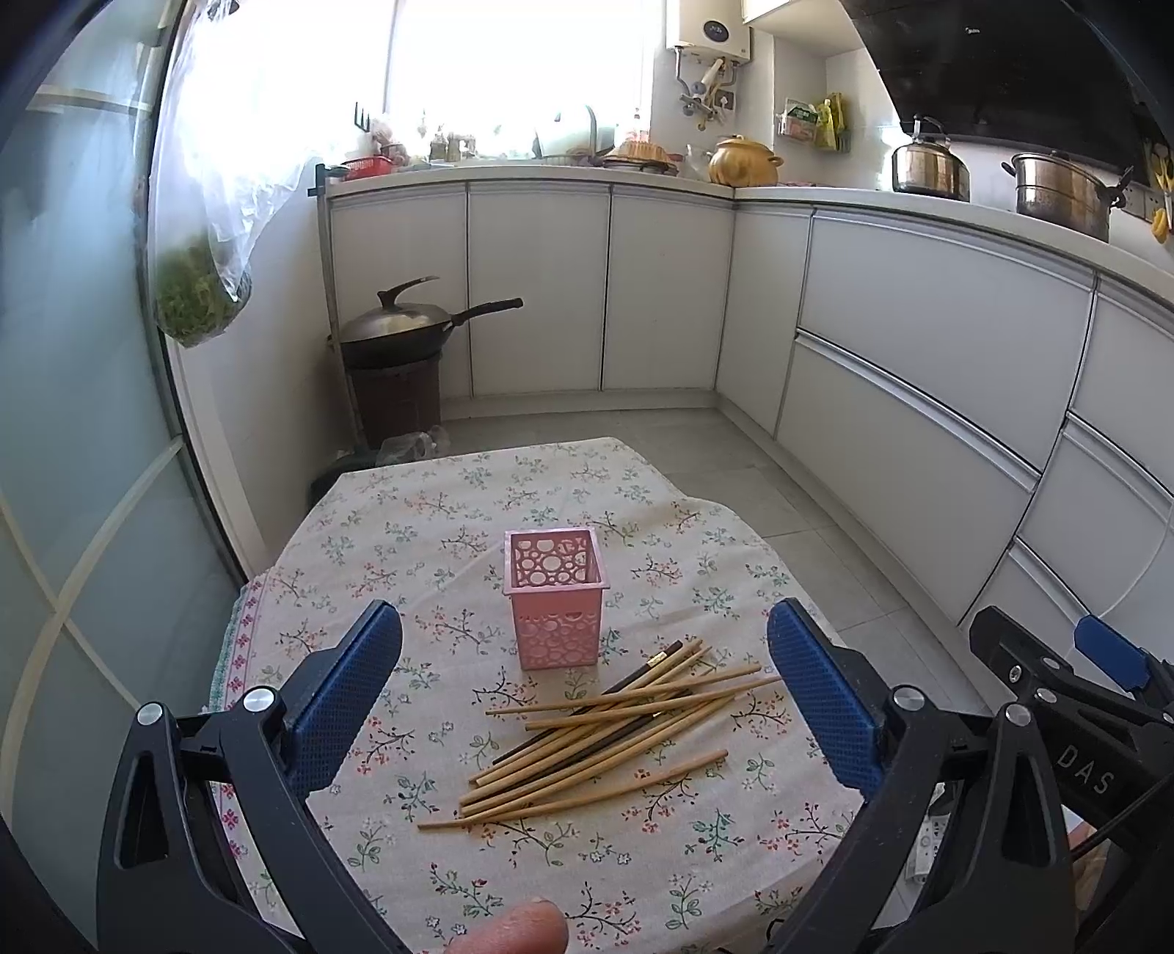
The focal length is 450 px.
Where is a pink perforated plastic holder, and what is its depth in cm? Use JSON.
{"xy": [536, 591], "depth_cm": 31.7}
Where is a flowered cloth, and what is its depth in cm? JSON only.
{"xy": [695, 862], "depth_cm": 22.1}
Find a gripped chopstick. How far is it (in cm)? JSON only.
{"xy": [698, 697], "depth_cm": 33.6}
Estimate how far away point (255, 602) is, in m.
0.391
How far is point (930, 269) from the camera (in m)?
0.577
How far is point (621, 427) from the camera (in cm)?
139.7
